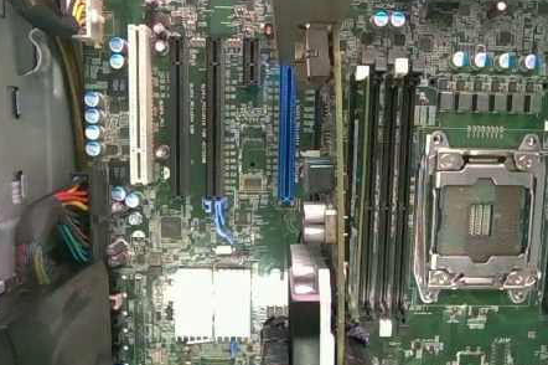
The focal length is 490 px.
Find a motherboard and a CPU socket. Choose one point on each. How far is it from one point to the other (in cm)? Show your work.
Motherboard: pixel (468, 57), depth ~ 27.8 cm
CPU socket: pixel (479, 209), depth ~ 28.8 cm
Offset in the image plane ~ 8.7 cm
Depth offset = 28.8 - 27.8 = 1.0 cm
Distance = sqrt(offset in the image plane**2 + depth offset**2) = sqrt(8.7**2 + 1.0**2) = 8.8 cm
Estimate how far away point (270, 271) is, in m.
0.291
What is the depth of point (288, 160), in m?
0.280
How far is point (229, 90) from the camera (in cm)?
27.7
